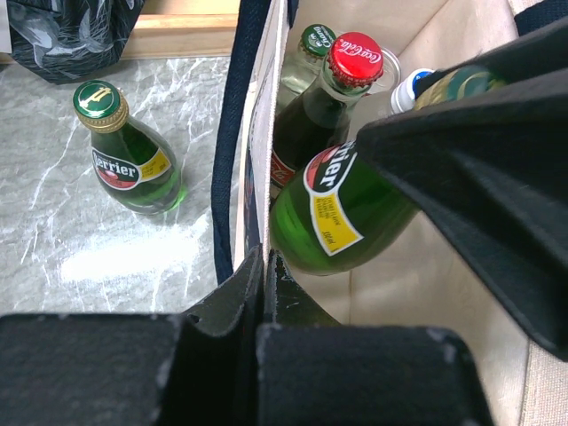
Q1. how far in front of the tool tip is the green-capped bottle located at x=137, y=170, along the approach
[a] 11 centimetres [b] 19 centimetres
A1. [a] 11 centimetres

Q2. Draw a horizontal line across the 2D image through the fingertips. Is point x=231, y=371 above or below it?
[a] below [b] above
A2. [a] below

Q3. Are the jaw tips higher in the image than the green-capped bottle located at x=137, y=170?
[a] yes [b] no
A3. [b] no

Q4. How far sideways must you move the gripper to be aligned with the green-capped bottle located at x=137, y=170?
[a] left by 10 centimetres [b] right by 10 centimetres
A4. [a] left by 10 centimetres

